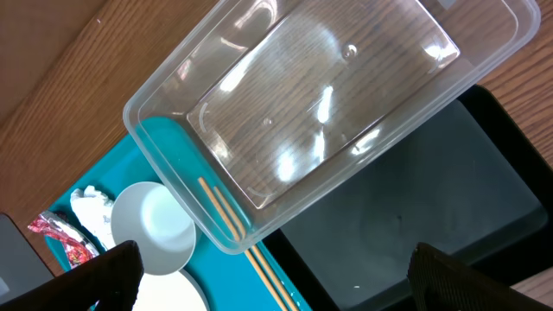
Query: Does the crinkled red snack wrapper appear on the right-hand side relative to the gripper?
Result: no
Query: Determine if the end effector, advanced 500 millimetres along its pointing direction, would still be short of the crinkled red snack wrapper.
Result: no
